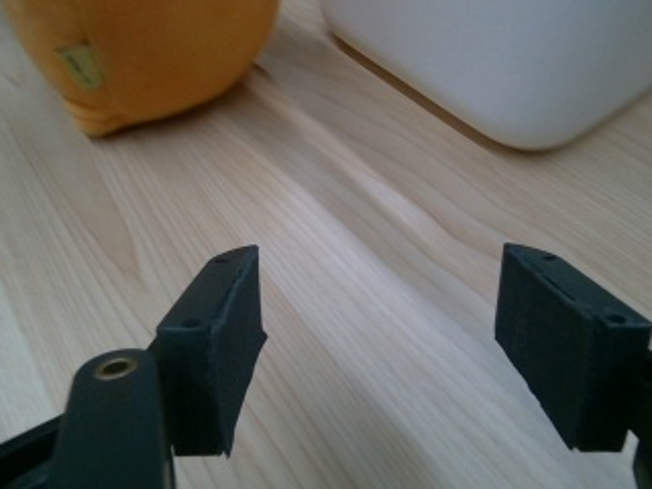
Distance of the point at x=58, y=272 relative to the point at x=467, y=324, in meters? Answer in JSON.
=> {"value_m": 0.150}
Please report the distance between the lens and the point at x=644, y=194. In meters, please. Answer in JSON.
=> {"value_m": 0.193}
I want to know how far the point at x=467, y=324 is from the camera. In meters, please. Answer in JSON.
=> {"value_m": 0.154}
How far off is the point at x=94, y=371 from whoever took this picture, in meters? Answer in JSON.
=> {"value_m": 0.064}
